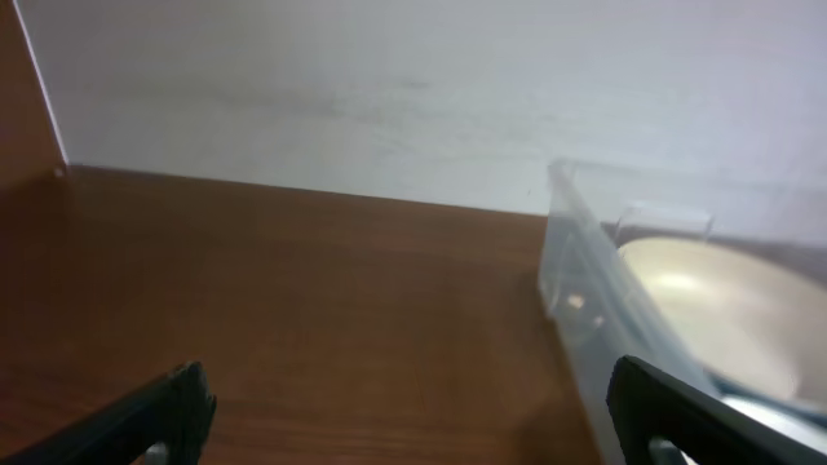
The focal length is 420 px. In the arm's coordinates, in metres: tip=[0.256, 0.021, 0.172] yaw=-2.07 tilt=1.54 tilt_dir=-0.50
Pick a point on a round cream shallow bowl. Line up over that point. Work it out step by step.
Round cream shallow bowl: pixel (742, 309)
Where the gripper would land: below the picture
Gap right in the picture: about 0.321 m
Gap up in the picture: about 0.241 m
Picture right, in the arm's axes = (cos(yaw), sin(yaw)) = (cos(-2.07), sin(-2.07)) = (-0.479, -0.878)
Picture up, in the arm's axes = (-sin(yaw), cos(yaw)) = (0.878, -0.479)
Move = gap right * picture right + gap up * picture up = 0.321 * (-0.479, -0.878) + 0.241 * (0.878, -0.479) = (0.058, -0.397) m
Target = tip + move = (0.256, 0.021) + (0.058, -0.397) = (0.314, -0.376) m
Length of the move = sqrt(0.058^2 + (-0.397)^2) = 0.401 m
Lined up before moving (within 0.02 m)? 0.401 >= 0.02, so no
